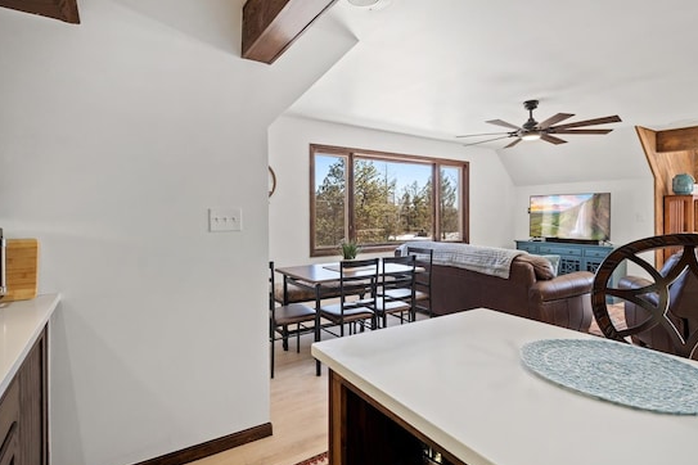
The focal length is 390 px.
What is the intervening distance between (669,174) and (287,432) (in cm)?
661

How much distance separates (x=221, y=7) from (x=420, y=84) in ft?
6.83

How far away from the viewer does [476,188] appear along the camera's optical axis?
6.81m

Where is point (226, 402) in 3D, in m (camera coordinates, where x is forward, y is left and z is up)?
(2.06, 0.63, -0.88)

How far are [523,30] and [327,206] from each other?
3.10 metres

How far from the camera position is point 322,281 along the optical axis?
3071 millimetres

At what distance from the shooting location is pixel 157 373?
187 centimetres

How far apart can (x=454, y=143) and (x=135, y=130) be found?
541cm

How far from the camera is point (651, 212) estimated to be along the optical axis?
224 inches

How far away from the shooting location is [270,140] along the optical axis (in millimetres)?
4534

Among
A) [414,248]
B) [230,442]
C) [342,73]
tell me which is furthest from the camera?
[414,248]

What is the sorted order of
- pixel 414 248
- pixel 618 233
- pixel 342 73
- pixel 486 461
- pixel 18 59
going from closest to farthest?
pixel 486 461 < pixel 18 59 < pixel 342 73 < pixel 414 248 < pixel 618 233

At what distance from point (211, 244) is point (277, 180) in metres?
2.73

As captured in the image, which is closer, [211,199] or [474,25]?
[211,199]

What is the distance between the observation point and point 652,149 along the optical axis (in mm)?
5508

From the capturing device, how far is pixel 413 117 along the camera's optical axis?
4.77 metres

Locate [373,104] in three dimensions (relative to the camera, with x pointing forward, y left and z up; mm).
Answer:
(4211, -261, 1378)

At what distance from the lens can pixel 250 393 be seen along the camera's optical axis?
2.12 meters

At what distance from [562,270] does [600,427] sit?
6411mm

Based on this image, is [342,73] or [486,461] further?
[342,73]

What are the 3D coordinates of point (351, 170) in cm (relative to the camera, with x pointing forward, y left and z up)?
(527, -3, 84)

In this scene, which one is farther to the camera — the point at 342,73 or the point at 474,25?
the point at 342,73

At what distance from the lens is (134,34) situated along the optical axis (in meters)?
1.74
